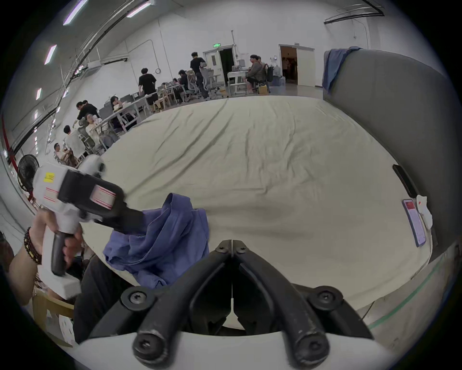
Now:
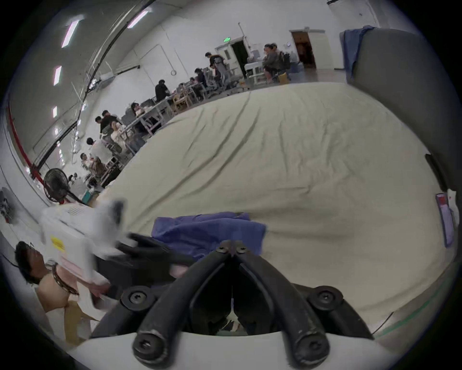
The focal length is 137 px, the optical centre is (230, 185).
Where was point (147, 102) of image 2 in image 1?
[127, 97]
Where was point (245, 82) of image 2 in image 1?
[225, 89]
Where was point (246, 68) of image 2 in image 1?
[229, 76]
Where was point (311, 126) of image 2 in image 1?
[277, 134]
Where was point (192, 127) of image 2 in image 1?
[165, 127]
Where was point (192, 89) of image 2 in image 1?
[173, 91]
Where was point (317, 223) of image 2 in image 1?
[272, 222]
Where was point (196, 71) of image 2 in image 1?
[180, 72]
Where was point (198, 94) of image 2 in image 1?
[177, 96]
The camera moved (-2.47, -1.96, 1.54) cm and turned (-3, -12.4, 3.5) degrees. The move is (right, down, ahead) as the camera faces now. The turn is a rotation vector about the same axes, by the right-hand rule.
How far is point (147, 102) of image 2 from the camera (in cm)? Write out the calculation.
Same point in image 1: (127, 97)
Lens distortion: too large to triangulate
Estimated depth ≈ 217.8 cm
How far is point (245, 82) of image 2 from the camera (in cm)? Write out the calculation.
Same point in image 1: (225, 89)
Lens distortion: too large to triangulate
Estimated depth ≈ 353.9 cm
